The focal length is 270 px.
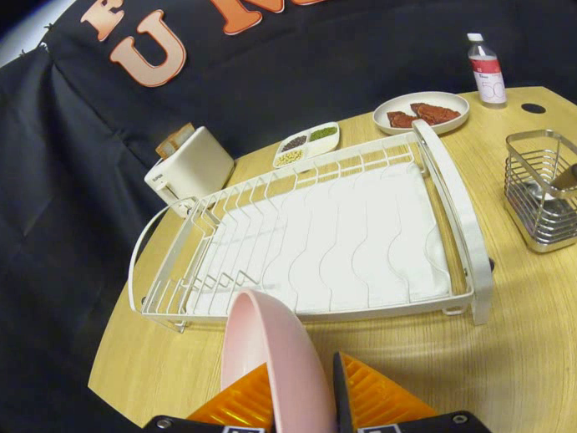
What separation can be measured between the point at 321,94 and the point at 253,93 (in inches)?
7.08

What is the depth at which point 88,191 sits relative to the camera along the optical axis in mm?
759

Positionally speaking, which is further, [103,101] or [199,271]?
[103,101]

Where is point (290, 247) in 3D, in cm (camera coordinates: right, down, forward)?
(0.2, 4.5, 34.6)

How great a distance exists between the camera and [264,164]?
62.0 centimetres

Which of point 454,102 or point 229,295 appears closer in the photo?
point 229,295

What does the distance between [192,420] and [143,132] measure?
3.250 ft

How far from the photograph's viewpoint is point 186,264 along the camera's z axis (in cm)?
45.4

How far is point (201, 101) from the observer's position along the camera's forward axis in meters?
0.71

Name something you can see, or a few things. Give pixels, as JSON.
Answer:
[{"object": "small clear plastic bottle", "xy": [486, 69]}]

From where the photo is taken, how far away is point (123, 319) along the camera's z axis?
1.521 ft

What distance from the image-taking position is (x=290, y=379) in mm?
90

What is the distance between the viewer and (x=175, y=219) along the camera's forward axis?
0.65m

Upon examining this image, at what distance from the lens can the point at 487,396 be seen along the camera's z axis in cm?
11.6

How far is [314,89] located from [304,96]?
0.119 feet

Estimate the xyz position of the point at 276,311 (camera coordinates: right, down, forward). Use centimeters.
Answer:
(-0.7, 5.5, 13.1)

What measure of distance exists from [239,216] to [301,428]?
16.39 inches

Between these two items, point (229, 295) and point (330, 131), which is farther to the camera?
point (330, 131)
